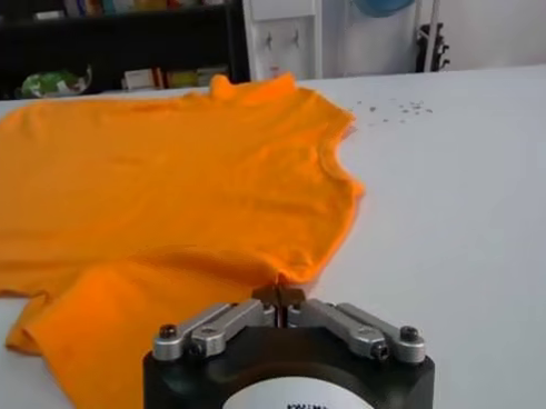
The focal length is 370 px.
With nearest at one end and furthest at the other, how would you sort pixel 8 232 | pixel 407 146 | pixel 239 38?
1. pixel 8 232
2. pixel 407 146
3. pixel 239 38

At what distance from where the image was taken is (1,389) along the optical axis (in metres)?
0.192

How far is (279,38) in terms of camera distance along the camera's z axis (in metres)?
1.446

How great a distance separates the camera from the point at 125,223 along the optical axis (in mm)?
314

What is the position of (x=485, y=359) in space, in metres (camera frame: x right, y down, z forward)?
(0.109, 0.080, 0.189)

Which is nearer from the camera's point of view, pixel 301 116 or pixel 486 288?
pixel 486 288

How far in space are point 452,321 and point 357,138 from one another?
9.85 inches

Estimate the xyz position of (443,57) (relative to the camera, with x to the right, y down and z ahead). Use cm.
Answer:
(82.0, -71.2, 178.7)

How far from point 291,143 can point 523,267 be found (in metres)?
0.243

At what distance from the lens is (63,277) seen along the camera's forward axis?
10.26 inches

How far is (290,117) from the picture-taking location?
1.545 feet

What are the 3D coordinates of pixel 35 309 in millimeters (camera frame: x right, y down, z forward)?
(-160, 70, 236)

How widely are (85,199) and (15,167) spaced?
152 mm

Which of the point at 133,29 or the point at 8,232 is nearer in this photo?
the point at 8,232

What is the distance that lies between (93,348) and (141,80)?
72.89 inches

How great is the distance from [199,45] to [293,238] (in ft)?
5.796

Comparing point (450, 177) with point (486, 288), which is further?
point (450, 177)

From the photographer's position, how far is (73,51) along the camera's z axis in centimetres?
185.4

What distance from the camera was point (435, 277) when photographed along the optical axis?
0.778 ft

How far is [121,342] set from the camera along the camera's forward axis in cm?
21.1

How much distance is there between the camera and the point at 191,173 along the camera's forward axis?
37.5 cm

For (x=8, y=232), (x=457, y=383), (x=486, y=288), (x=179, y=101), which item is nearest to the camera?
(x=457, y=383)

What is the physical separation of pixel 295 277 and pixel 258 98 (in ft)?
1.147
